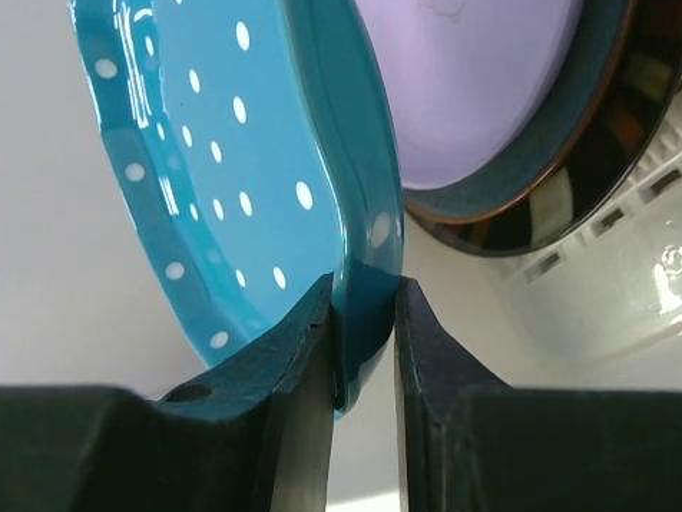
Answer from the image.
Checking the lavender plate at (x=490, y=20) against the dark blue plate at (x=616, y=136), the one with less depth is the dark blue plate.
Checking the spot at (x=579, y=70) against the spot at (x=354, y=138), the one with less depth is the spot at (x=354, y=138).
Checking the spot at (x=281, y=114) against the teal plate at (x=232, y=122), the one with less depth is the spot at (x=281, y=114).
Checking the spot at (x=449, y=238) against the spot at (x=188, y=132), the one with less depth is the spot at (x=188, y=132).
